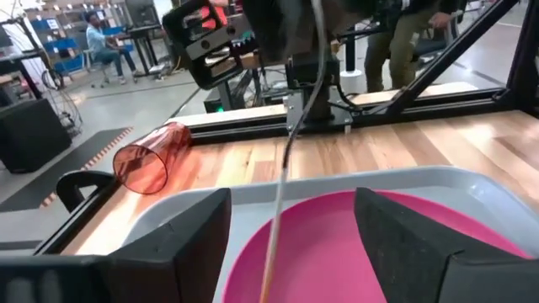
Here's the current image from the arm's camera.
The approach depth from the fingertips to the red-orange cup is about 342 mm.
